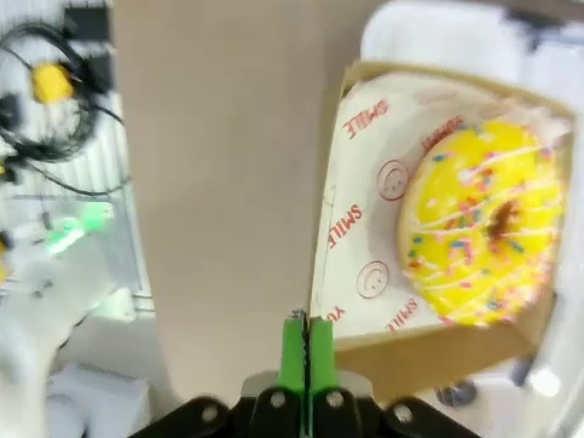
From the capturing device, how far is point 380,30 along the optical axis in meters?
0.360

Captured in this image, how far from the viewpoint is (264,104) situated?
0.428 m

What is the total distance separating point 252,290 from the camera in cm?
53.0

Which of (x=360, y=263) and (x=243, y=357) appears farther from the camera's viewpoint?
(x=243, y=357)

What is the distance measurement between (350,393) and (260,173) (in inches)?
14.74

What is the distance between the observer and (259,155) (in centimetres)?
45.2

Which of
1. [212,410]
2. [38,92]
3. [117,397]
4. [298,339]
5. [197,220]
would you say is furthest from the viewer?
[117,397]

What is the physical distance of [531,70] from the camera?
14.60 inches

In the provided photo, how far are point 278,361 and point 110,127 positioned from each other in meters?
0.418

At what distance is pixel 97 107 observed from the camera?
589mm

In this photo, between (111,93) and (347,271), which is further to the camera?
(111,93)

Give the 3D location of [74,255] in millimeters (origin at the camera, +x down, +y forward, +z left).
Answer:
(57, 624, 339)

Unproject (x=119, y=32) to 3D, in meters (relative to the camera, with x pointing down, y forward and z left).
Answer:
(-0.197, 0.407, 0.180)

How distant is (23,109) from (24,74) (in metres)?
0.058

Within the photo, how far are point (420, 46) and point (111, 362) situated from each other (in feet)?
6.684

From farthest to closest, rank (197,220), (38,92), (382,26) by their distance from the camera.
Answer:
(38,92), (197,220), (382,26)

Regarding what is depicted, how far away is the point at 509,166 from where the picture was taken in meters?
0.163

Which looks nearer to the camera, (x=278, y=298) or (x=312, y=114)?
(x=312, y=114)

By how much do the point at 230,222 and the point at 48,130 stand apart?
365mm

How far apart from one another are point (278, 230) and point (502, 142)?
34.5cm

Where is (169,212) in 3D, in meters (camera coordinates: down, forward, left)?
(-0.008, 0.493, 0.141)

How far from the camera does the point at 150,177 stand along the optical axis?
47.7cm

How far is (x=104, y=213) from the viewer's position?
26.30 inches
